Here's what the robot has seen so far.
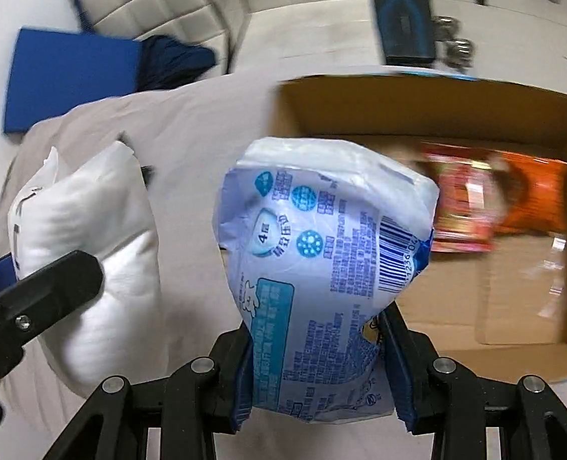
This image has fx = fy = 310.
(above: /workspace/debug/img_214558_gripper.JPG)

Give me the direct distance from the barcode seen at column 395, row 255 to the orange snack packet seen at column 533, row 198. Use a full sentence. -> The vector from the barcode seen at column 395, row 255 to the orange snack packet seen at column 533, row 198 has a length of 10.2 in.
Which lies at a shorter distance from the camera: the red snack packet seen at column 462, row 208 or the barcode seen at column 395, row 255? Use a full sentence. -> Depth-wise, of the red snack packet seen at column 462, row 208 and the barcode seen at column 395, row 255, the nearer is the barcode.
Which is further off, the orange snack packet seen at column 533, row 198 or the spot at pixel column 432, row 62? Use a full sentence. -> From the camera's viewpoint, the farther of the orange snack packet seen at column 533, row 198 and the spot at pixel column 432, row 62 is the spot at pixel column 432, row 62.
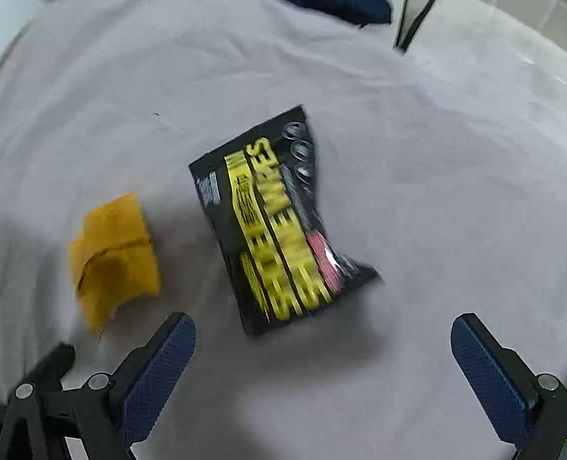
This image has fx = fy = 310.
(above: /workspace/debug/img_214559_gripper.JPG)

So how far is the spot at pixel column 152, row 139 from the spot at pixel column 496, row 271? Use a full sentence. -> The distance of the spot at pixel column 152, row 139 from the spot at pixel column 496, row 271 is about 11.4 in.
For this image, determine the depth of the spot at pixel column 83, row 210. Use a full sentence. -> The distance from the camera to the spot at pixel column 83, row 210 is 9.7 in.
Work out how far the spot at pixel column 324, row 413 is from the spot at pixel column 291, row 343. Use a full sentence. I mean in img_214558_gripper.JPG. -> From the spot at pixel column 324, row 413 to the spot at pixel column 291, row 343 it is 1.3 in.
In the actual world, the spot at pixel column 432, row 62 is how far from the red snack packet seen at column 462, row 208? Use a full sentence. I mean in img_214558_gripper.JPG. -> The direct distance between the spot at pixel column 432, row 62 and the red snack packet seen at column 462, row 208 works out to 44.0 in.
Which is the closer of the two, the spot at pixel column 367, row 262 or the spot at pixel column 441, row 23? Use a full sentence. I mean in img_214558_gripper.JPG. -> Of the spot at pixel column 367, row 262 and the spot at pixel column 441, row 23, the camera is closer to the spot at pixel column 367, row 262.
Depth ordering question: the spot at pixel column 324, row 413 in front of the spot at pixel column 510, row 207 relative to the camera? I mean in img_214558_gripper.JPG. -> yes
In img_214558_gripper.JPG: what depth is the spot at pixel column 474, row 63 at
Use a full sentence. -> The camera sees the spot at pixel column 474, row 63 at a depth of 40.9 in.
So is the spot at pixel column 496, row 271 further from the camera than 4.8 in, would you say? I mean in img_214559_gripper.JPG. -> yes
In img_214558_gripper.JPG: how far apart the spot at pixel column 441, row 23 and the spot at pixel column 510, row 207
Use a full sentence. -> The actual distance between the spot at pixel column 441, row 23 and the spot at pixel column 510, row 207 is close to 49.1 in.
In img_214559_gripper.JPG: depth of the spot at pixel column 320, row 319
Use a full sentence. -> The depth of the spot at pixel column 320, row 319 is 8.0 in.
